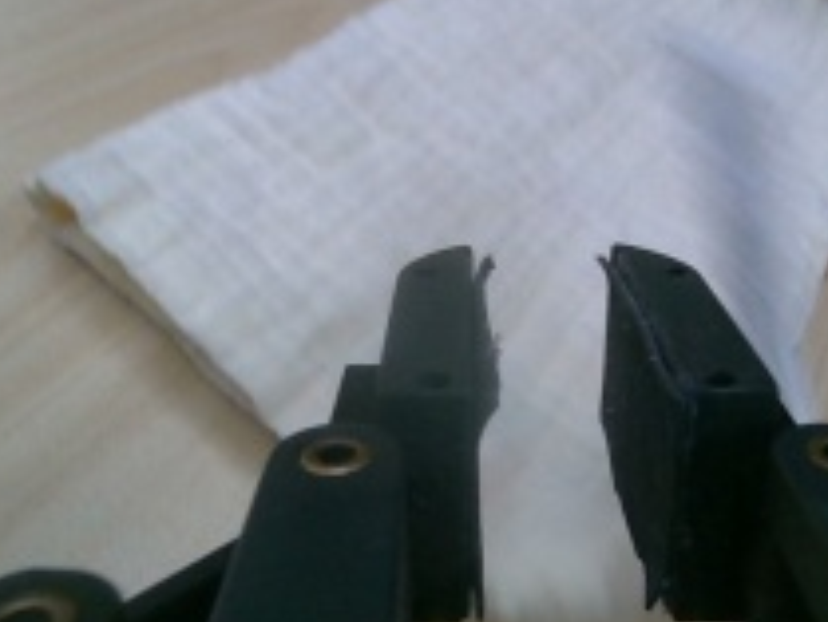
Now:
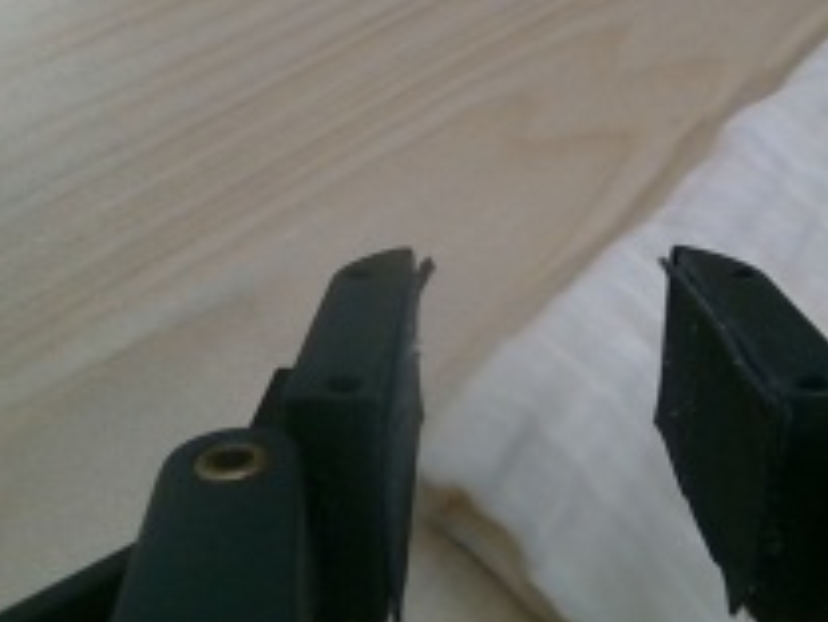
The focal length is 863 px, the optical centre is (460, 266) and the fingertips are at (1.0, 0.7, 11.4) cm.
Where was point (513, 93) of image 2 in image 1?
[215, 51]
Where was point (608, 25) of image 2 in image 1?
[308, 3]
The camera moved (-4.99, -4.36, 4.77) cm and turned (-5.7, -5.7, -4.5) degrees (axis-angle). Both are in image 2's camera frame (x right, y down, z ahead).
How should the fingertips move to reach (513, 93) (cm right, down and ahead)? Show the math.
Same point in image 1: (215, 51)
Lens distortion: small
Without the rotation = (215, 51) rotated by (5.7, 5.7, 4.5) degrees = (320, -52)
Shift in x = 320 - 513 = -193 px
Pixels from centre = 320 - 460 = -140 px
Depth = (focal length * move right - pixels from centre * move ahead) / shift = (863 * (-4.99) - (-140) * 4.77) / (-193) = (-4306.37 - (-667.8)) / (-193) = -3638.57 / (-193) = 18.9 cm
Right of the camera = (x - centre x) * depth / focal length = (513 - 460) * 18.9 / 863 = 1.2 cm
Down from the camera = (y - centre y) * depth / focal length = (93 - 266) * 18.9 / 863 = -3.8 cm
From the fingertips = (right, down, depth) - fingertips = (1.2, -3.8, 18.9) - (1.0, 0.7, 11.4) = (0.2, -4.5, 7.5) cm
Between the fingers? no
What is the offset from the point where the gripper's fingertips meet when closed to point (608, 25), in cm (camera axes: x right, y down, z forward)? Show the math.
Same point in image 1: (308, 3)
Lens distortion: small
Without the rotation = (308, 3) rotated by (5.7, 5.7, 4.5) degrees = (416, -99)
Shift in x = 416 - 608 = -192 px
Pixels from centre = 416 - 460 = -44 px
Depth = (focal length * move right - pixels from centre * move ahead) / shift = (863 * (-4.99) - (-44) * 4.77) / (-192) = (-4306.37 - (-209.88)) / (-192) = -4096.49 / (-192) = 21.3 cm
Right of the camera = (x - centre x) * depth / focal length = (608 - 460) * 21.3 / 863 = 3.7 cm
Down from the camera = (y - centre y) * depth / focal length = (25 - 266) * 21.3 / 863 = -5.9 cm
From the fingertips = (right, down, depth) - fingertips = (3.7, -5.9, 21.3) - (1.0, 0.7, 11.4) = (2.7, -6.6, 9.9) cm
Between the fingers? no
